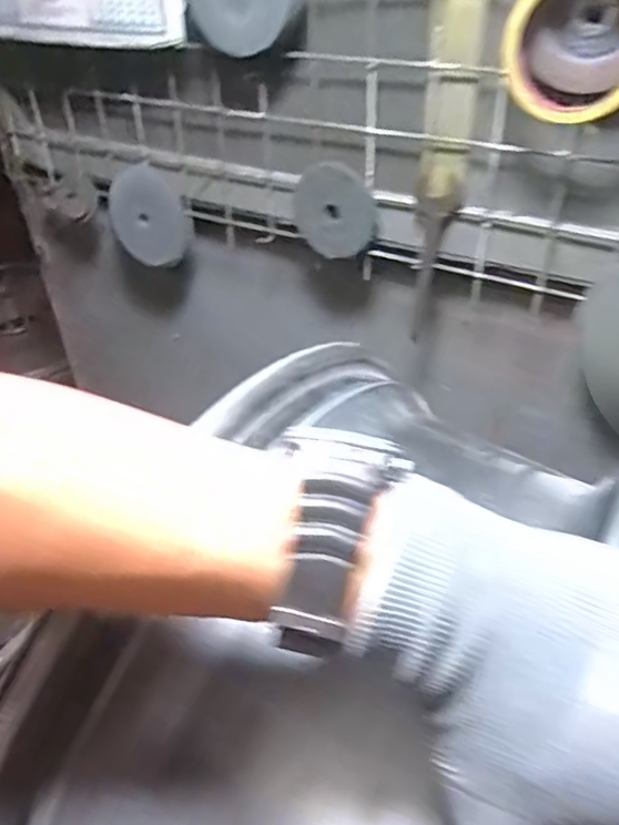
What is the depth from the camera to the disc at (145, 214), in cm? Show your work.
Edges: (145, 163), (145, 266)
Real size across the view ≈ 11.8 cm
Apparent size = 266 − 163 = 103 px
Focal length ≈ 660 px
Distance from the camera = focal length × real size ÷ apparent size = 660 × 11.8 ÷ 103 = 75.6 cm
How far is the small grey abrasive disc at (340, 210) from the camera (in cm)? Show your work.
Edges: (334, 162), (334, 259)
Real size across the view ≈ 9.3 cm
Apparent size = 259 − 162 = 97 px
Distance from the camera = focal length × real size ÷ apparent size = 660 × 9.3 ÷ 97 = 63.3 cm
